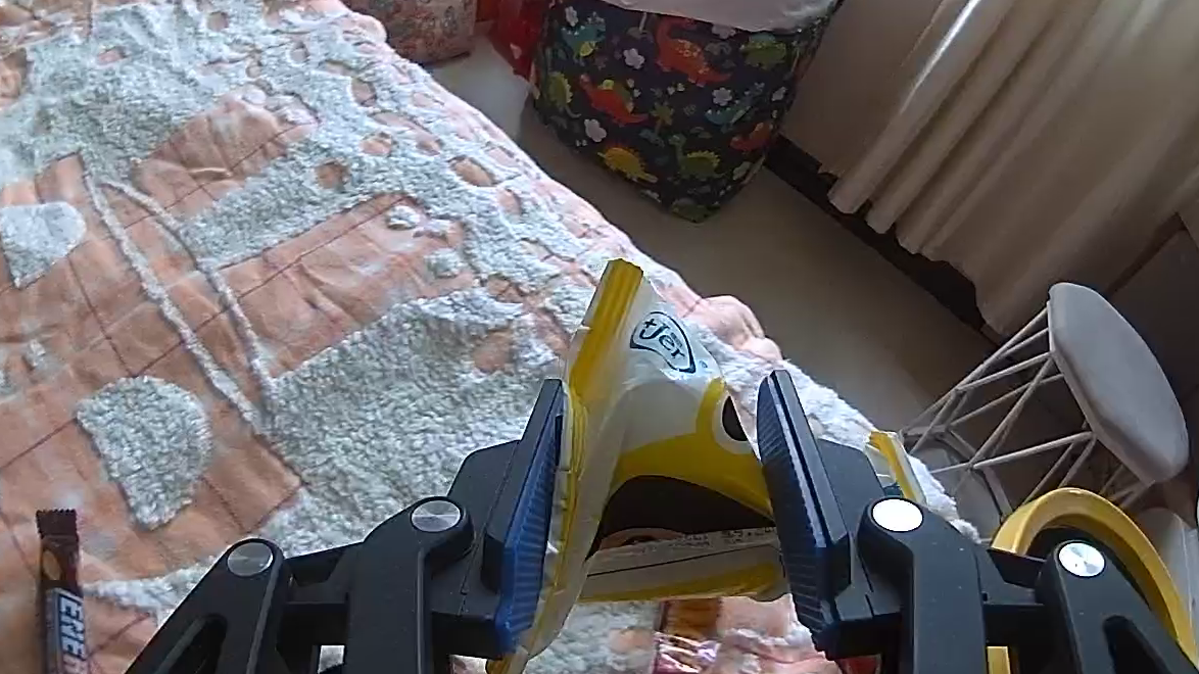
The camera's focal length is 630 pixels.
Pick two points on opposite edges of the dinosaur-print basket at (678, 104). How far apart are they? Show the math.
True size ~ 49.3 cm
Edges: (536, 60), (782, 119)
Size in pixels = sqrt((782 - 536)**2 + (119 - 60)**2) = 253 px
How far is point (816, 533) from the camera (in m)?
0.075
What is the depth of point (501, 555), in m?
0.072
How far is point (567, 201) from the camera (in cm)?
36.6
